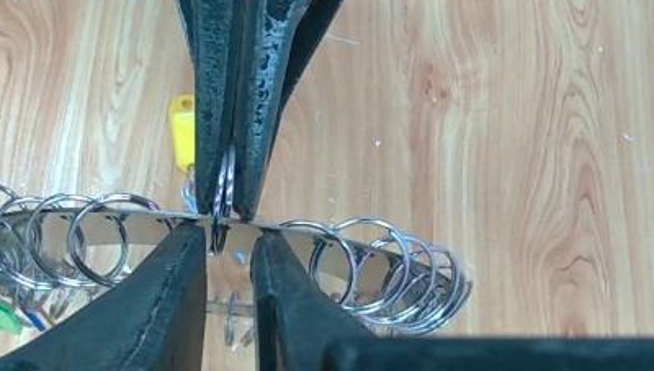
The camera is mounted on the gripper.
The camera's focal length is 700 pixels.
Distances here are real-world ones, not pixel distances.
How long would a straight line from pixel (x=576, y=108) to pixel (x=502, y=301) be?
=> approx 14.4 cm
Estimate how far pixel (x=543, y=182) lies from pixel (x=623, y=136) in the physical scene.
=> It comes to 7.2 cm.
Estimate depth: pixel (x=365, y=90).
=> Maybe 43.7 cm.
what is distance of pixel (x=543, y=182) to the camera
=> It's about 45.3 cm away.
Estimate depth: pixel (x=576, y=108).
=> 47.7 cm, roughly.
Give me the range from the camera to pixel (x=623, y=136).
=> 48.1 cm, roughly.
Work out how far pixel (x=365, y=90) is from pixel (x=488, y=348).
=> Somewhere around 40.7 cm.
